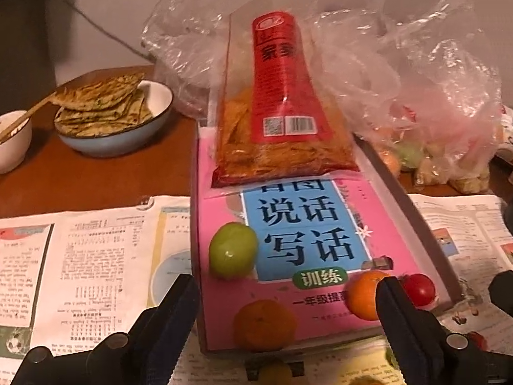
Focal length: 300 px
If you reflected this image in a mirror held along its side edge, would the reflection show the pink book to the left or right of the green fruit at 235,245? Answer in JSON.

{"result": "left"}

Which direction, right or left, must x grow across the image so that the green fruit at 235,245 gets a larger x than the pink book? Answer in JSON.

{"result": "left"}

